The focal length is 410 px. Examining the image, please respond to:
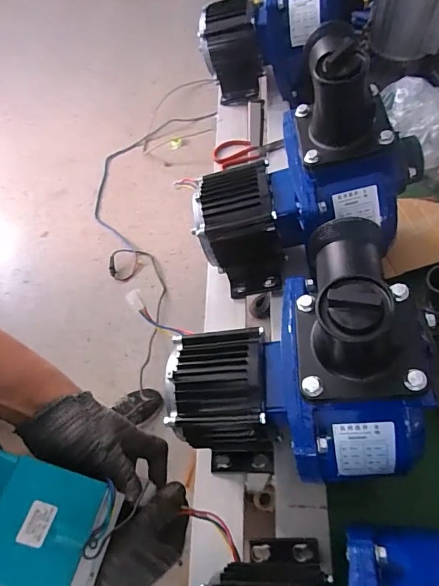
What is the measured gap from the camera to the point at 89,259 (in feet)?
5.106

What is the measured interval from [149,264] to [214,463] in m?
1.115

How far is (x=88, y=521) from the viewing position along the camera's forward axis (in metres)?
0.331

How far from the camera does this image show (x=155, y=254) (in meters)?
1.594

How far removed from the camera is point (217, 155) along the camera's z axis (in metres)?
0.772

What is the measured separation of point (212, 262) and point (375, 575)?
0.417m

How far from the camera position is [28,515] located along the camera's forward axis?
31.3cm

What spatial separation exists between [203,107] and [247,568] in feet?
5.779

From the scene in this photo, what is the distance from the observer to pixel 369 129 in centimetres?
44.4

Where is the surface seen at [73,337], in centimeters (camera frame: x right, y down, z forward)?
(-49.9, 15.5, 139.6)

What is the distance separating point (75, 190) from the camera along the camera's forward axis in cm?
178.0

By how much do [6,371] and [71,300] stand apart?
3.851 feet

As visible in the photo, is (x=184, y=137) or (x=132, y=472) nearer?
(x=132, y=472)

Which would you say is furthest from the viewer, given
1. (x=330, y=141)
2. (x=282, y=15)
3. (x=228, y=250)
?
(x=282, y=15)

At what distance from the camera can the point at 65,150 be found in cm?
188.8

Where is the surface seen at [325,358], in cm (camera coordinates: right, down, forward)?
(9.1, 5.6, 34.3)

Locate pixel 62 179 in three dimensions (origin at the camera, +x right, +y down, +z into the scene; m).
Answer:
(-0.678, -0.488, 1.800)

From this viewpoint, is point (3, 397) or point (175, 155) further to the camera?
point (175, 155)

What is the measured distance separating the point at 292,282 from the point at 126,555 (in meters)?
0.302

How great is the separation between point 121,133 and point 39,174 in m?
0.405

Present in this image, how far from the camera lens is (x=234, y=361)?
1.411 feet

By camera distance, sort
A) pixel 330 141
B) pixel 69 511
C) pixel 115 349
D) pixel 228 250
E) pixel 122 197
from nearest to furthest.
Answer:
pixel 69 511 < pixel 330 141 < pixel 228 250 < pixel 115 349 < pixel 122 197

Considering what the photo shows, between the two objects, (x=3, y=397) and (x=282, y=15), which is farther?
(x=282, y=15)
